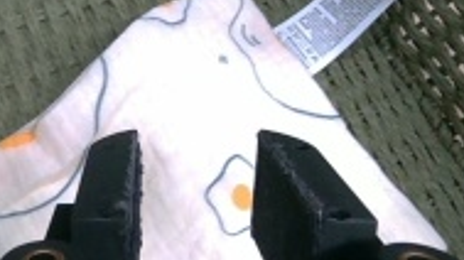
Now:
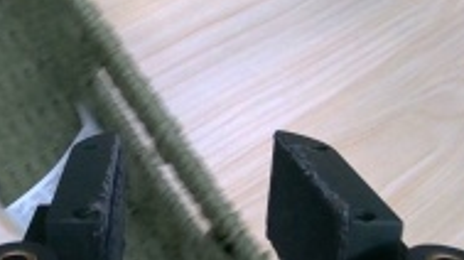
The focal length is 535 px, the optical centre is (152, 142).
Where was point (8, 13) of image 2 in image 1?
out of view
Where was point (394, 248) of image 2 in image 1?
on the gripper
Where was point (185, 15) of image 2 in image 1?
out of view
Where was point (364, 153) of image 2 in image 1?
out of view
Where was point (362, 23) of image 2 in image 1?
out of view
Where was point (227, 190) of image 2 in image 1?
out of view
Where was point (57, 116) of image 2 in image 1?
out of view
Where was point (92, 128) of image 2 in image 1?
out of view
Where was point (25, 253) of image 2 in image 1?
on the gripper
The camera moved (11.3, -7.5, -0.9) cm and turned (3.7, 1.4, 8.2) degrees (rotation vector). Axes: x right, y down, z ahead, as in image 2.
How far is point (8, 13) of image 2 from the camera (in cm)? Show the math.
Match in image 1: out of view, so can't triangulate
Depth by eye ≈ 31.7 cm
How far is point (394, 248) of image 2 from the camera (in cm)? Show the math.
Match in image 1: it moves with the camera, so can't triangulate
Depth by eye ≈ 7.4 cm
